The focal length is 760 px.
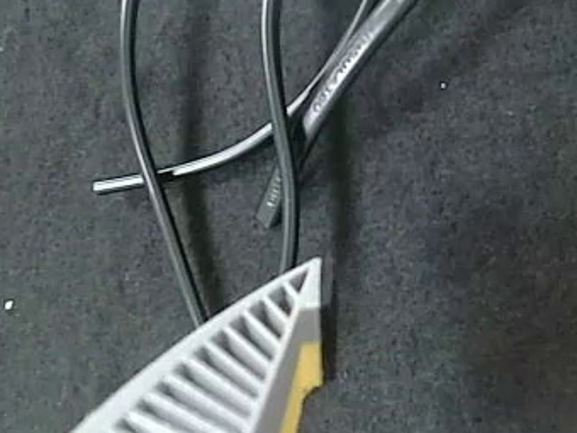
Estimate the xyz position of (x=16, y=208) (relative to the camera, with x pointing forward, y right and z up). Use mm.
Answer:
(209, -70, 3)

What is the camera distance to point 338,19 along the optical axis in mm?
169

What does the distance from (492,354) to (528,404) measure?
11 mm

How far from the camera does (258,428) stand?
0.097 meters

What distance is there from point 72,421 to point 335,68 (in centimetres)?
10.5

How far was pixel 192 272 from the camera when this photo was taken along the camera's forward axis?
18.1cm

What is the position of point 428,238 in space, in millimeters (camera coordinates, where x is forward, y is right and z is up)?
(153, 28, -5)

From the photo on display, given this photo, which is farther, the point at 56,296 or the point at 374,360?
the point at 56,296

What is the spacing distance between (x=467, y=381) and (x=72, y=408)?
3.84 inches

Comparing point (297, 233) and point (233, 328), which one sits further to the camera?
point (297, 233)

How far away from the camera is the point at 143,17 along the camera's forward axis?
197 mm

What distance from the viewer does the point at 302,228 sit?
0.549 ft

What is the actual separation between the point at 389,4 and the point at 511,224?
4.9cm

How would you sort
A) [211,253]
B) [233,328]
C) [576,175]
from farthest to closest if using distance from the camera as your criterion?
[211,253] > [576,175] > [233,328]

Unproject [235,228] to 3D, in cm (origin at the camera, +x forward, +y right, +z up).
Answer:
(17.7, -1.2, -0.3)

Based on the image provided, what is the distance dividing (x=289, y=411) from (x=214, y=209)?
0.080 metres

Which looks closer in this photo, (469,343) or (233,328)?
(233,328)

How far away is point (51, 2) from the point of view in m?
0.211

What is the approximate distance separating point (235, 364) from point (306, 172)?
7.0cm

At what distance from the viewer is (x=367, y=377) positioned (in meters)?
0.157

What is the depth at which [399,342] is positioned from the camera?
6.07 inches

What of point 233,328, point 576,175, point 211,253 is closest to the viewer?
point 233,328

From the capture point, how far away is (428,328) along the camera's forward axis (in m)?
0.152
